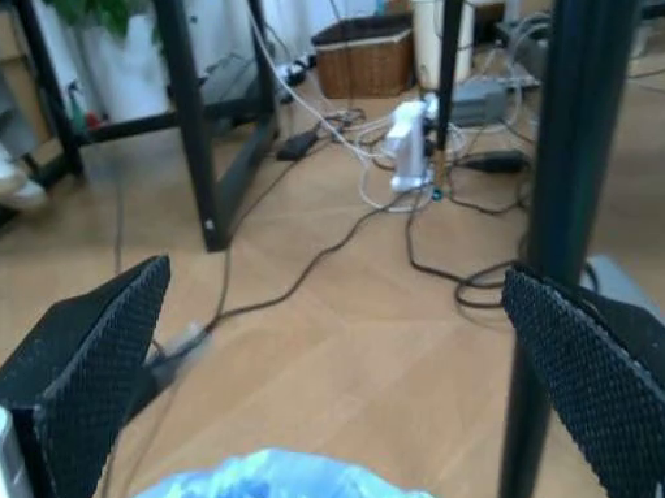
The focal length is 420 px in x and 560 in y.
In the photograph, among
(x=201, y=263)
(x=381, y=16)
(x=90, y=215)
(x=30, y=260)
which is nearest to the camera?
(x=201, y=263)

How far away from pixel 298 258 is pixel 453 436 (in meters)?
0.501

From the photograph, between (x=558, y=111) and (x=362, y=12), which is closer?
(x=558, y=111)

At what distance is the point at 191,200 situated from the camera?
134.0cm

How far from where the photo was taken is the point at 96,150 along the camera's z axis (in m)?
2.044

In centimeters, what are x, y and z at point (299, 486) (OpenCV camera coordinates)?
(-1.9, 10.4, 24.1)

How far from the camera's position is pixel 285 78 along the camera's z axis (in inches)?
86.76

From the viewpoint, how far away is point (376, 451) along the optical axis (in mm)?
572

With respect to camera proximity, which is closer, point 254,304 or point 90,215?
point 254,304

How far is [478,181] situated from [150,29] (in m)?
1.877

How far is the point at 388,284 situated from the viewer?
85.1cm

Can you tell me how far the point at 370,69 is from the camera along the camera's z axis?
185.5 cm

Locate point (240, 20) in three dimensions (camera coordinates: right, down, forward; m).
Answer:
(-0.473, -0.876, 2.155)

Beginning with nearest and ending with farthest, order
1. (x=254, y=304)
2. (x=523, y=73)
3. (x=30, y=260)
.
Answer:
(x=254, y=304), (x=30, y=260), (x=523, y=73)

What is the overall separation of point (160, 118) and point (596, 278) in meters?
1.543

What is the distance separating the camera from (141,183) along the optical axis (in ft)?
5.095

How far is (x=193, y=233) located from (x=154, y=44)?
144.6 centimetres

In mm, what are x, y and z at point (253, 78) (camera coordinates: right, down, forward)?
(-362, -581, 1922)

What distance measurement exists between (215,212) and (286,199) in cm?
26.8

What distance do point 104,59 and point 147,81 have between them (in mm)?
226

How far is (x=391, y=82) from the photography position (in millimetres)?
1839

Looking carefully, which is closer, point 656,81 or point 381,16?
point 656,81

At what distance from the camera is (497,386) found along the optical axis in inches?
24.66
